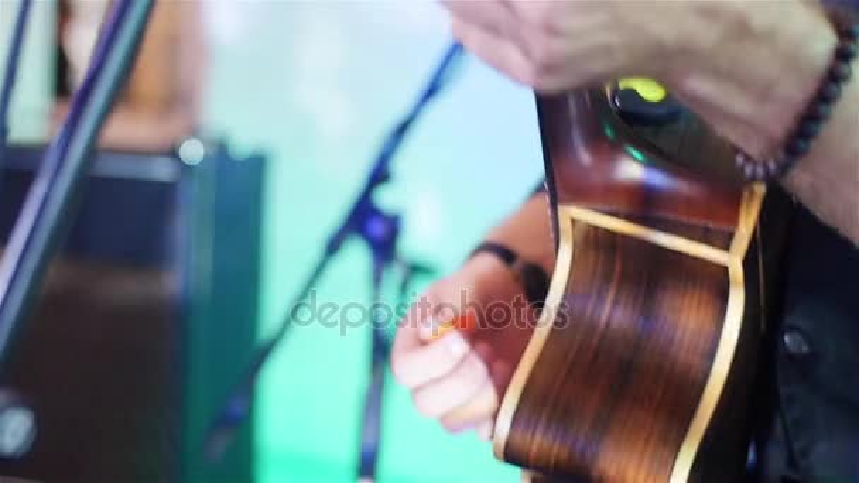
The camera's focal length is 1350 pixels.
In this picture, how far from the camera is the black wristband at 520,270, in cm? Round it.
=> 100
